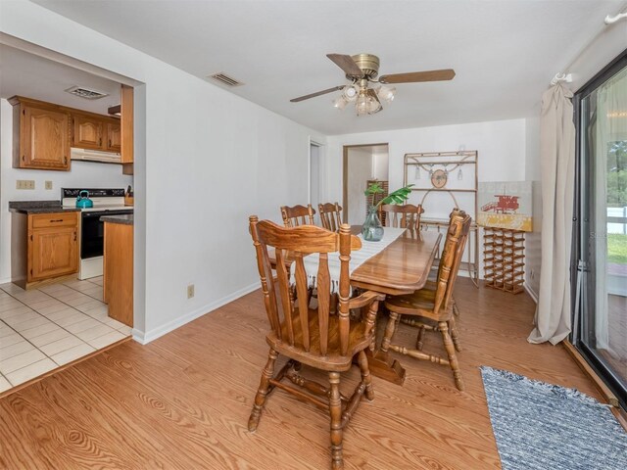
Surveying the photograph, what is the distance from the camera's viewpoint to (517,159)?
3.95 m

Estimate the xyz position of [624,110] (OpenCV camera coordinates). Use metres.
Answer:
(1.77, -0.71, 1.73)

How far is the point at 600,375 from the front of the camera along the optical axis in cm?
189

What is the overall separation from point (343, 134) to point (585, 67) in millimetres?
3276

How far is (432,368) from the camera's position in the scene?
205 centimetres

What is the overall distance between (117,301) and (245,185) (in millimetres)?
1655

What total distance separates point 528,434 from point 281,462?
3.99 feet

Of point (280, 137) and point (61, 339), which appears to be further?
point (280, 137)

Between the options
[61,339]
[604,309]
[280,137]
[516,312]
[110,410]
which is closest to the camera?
[110,410]

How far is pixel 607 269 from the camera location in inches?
76.4

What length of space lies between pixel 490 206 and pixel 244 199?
3.02m

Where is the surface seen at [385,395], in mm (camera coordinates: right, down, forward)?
(424, 944, 1785)

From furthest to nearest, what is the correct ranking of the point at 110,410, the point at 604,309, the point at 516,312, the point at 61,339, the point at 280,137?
the point at 280,137 → the point at 516,312 → the point at 61,339 → the point at 604,309 → the point at 110,410

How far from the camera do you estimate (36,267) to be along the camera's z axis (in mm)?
3592

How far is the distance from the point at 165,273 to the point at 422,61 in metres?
2.63

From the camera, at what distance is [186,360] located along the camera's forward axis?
2.13m

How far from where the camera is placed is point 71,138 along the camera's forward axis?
12.9 ft

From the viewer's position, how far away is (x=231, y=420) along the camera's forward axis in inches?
62.6

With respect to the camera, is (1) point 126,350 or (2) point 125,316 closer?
(1) point 126,350

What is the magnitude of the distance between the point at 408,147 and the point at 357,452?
409cm

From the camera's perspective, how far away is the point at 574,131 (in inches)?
86.1

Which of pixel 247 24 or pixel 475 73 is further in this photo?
pixel 475 73

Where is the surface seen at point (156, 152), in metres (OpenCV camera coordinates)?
(-1.21, -0.64, 2.34)
